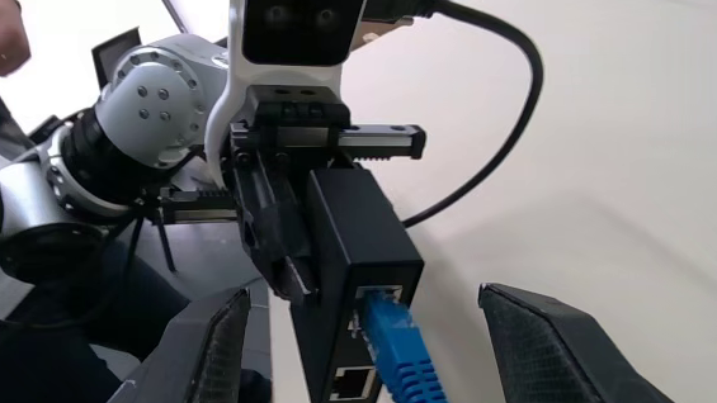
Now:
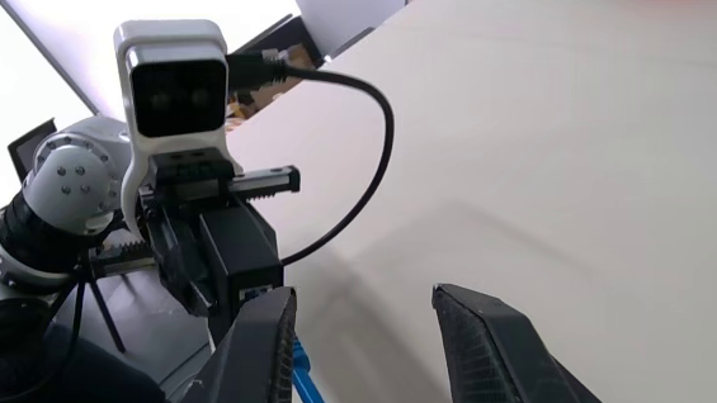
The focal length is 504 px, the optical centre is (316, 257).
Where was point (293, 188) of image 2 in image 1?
[414, 154]
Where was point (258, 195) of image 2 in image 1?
[370, 156]
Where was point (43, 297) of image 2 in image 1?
[98, 226]
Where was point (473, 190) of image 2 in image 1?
[610, 189]
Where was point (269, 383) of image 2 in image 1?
on the gripper
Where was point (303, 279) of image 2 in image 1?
hidden
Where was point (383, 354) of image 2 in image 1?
[471, 367]
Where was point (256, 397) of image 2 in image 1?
on the gripper
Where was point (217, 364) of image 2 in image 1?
on the gripper
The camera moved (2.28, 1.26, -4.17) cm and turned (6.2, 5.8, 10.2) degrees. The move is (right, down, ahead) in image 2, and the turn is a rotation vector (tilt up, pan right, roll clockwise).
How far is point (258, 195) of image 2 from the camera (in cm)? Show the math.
In image 1: (370, 156)
Lens distortion: small
With the camera's turn undone = (370, 156) rotated by (-6.2, -5.8, -10.2) degrees = (305, 209)
Disparity in x = 305 - 258 = 47 px
Pixels from centre = 305 - 316 = -11 px
Depth = (focal length * move right - pixels from centre * move ahead) / disparity = (504 * 2.28 - (-11) * (-4.17)) / 47 = (1149.12 - 45.87) / 47 = 1103.25 / 47 = 23.5 cm
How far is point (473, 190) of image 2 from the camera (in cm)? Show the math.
In image 1: (610, 189)
Lens distortion: small
With the camera's turn undone = (610, 189) rotated by (-6.2, -5.8, -10.2) degrees = (531, 202)
Disparity in x = 531 - 473 = 58 px
Pixels from centre = 531 - 316 = 215 px
Depth = (focal length * move right - pixels from centre * move ahead) / disparity = (504 * 2.28 - 215 * (-4.17)) / 58 = (1149.12 - (-896.55)) / 58 = 2045.67 / 58 = 35.3 cm
